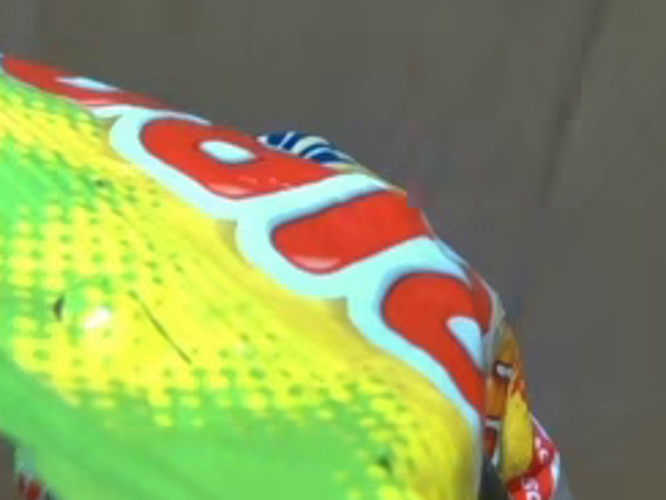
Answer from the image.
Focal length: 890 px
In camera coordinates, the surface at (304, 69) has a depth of 0.210 meters.
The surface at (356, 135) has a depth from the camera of 0.216 meters.
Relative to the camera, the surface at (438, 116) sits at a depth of 0.212 meters.
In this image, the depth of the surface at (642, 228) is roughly 0.222 meters.
